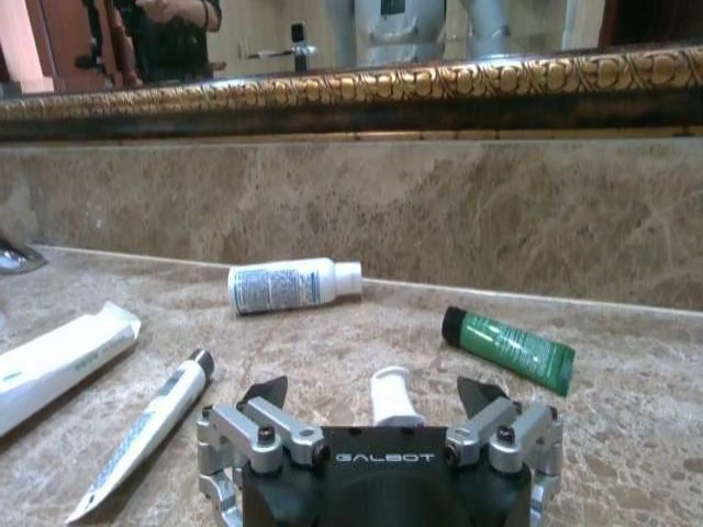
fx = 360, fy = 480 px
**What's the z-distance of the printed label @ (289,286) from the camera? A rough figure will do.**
37cm.

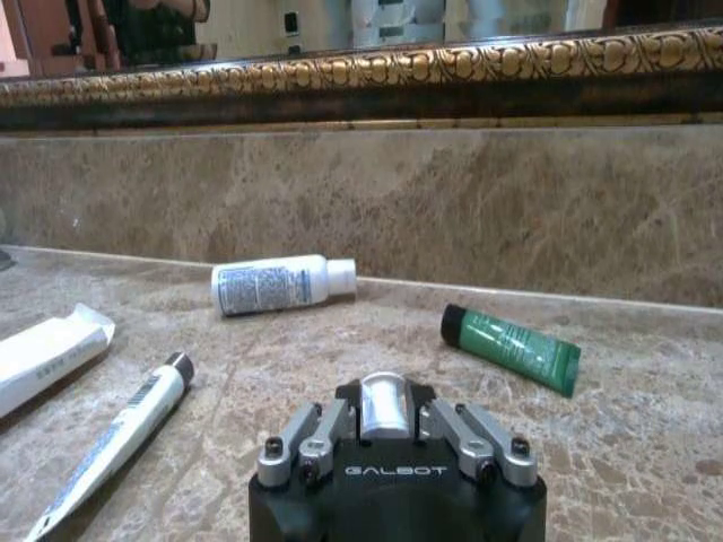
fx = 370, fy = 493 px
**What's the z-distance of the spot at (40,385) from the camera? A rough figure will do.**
27cm.

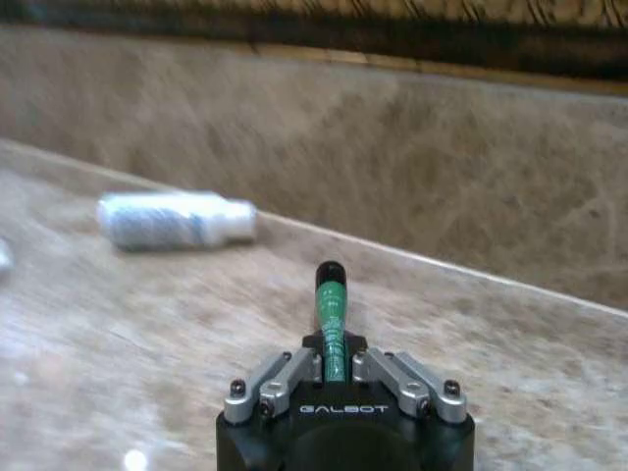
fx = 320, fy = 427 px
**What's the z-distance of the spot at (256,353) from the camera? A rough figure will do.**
23cm.

